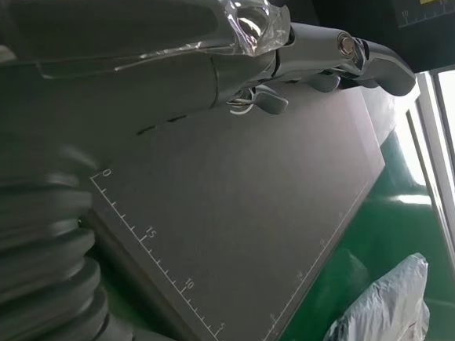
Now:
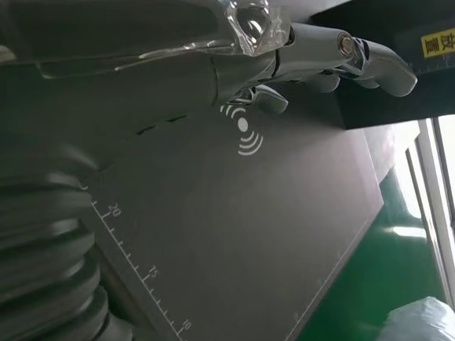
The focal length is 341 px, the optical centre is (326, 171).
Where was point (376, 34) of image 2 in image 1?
out of view
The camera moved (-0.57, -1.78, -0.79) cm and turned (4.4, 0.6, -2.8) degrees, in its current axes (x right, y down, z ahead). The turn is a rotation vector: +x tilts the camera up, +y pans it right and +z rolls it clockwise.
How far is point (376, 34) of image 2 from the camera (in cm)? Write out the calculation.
Match in image 1: out of view, so can't triangulate
Depth by eye ≈ 42.1 cm
